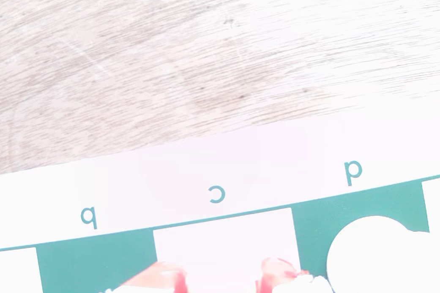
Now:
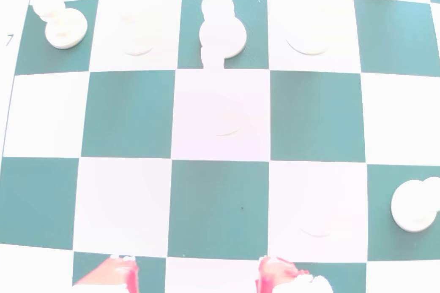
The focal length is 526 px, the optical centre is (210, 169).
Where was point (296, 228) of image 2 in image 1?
out of view
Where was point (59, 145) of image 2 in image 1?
out of view
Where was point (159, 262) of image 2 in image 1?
out of view
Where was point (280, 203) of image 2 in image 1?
out of view
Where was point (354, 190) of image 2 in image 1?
out of view
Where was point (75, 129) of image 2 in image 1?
out of view
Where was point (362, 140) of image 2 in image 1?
out of view
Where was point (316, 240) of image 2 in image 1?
out of view
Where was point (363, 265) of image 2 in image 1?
out of view
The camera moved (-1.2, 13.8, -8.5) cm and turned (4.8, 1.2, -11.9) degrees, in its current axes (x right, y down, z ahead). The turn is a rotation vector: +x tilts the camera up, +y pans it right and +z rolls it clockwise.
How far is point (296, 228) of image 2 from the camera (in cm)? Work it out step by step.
Same point in image 1: out of view, so can't triangulate
Depth ≈ 19.1 cm
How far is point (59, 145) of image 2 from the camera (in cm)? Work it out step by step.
Same point in image 1: out of view, so can't triangulate
Depth ≈ 20.8 cm
